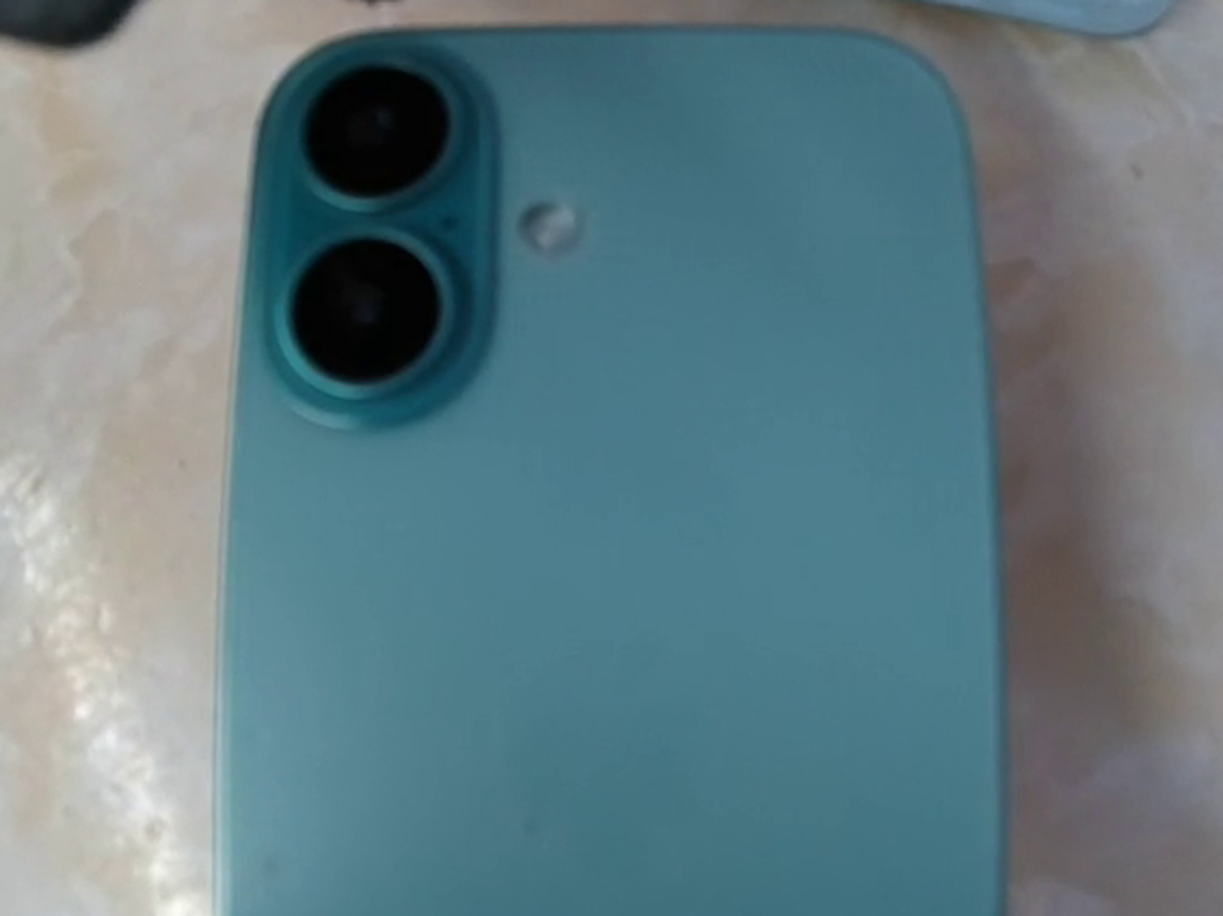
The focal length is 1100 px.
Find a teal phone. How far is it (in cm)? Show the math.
Pixel: (612, 599)
Endpoints: (230, 494), (992, 494)
Apparent size = 992 − 230 = 762 px
Real size ≈ 6.9 cm
Depth = focal length × real size ÷ apparent size = 1100 × 6.9 ÷ 762 = 10.0 cm
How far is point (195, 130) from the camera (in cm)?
17.9
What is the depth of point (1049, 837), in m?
0.13
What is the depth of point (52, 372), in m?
0.17
